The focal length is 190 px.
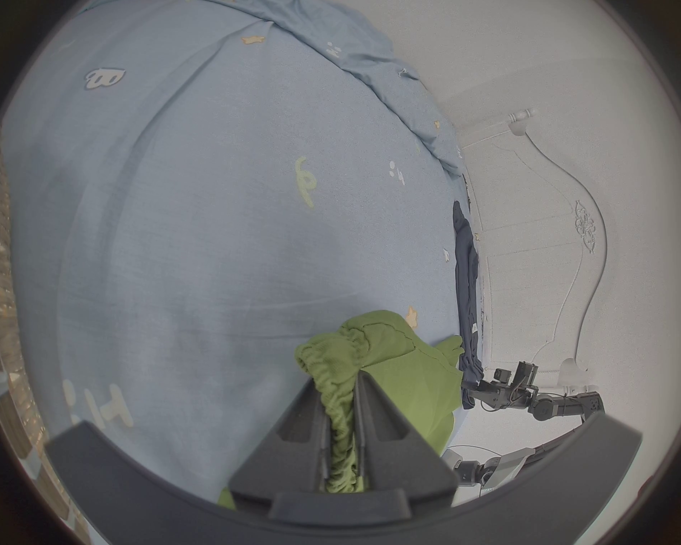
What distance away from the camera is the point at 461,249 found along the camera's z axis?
488mm

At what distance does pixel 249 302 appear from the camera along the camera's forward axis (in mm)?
117

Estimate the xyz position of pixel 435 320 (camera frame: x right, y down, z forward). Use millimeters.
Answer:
(177, 89, 319)

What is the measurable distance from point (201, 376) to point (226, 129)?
0.595 feet

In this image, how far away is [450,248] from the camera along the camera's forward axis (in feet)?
1.44

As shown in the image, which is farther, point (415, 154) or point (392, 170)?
point (415, 154)

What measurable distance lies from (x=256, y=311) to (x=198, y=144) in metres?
0.13

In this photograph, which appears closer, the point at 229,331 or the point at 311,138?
the point at 229,331

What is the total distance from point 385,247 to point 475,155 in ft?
3.62

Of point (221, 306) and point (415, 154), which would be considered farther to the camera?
point (415, 154)

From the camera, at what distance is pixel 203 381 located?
8.9cm

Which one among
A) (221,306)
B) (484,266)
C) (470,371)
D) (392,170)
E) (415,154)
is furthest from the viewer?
(484,266)

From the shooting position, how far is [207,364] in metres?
0.09

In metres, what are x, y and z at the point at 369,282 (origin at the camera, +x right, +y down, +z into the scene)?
(0.032, 0.011, 0.203)

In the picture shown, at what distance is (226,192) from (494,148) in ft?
4.15

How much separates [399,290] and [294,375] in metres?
0.17

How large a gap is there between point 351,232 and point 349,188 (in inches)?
2.11

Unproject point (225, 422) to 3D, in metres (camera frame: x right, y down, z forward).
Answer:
(-0.078, 0.101, 0.090)

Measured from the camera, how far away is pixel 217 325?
101 millimetres

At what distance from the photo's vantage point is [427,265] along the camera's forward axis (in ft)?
1.04

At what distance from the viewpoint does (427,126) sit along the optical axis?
0.41 meters

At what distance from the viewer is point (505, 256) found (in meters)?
0.68

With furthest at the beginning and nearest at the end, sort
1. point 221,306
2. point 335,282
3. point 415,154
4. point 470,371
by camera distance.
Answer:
point 470,371
point 415,154
point 335,282
point 221,306
